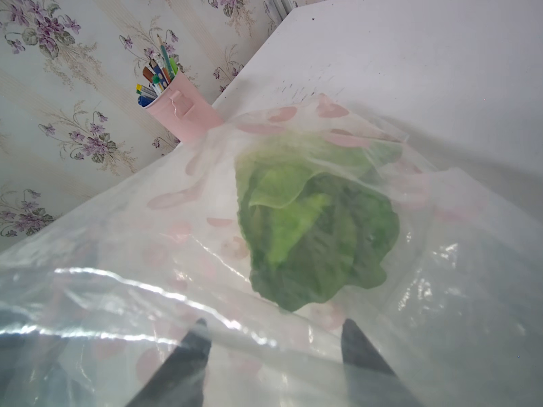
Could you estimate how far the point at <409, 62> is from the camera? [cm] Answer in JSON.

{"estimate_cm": 26.6}

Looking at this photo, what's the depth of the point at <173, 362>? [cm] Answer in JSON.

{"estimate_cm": 7.1}

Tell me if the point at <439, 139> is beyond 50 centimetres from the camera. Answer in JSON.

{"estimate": false}

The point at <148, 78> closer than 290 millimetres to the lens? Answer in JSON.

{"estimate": false}

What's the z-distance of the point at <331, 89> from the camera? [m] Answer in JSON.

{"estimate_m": 0.323}

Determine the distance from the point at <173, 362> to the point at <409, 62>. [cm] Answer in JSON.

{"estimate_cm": 34.0}

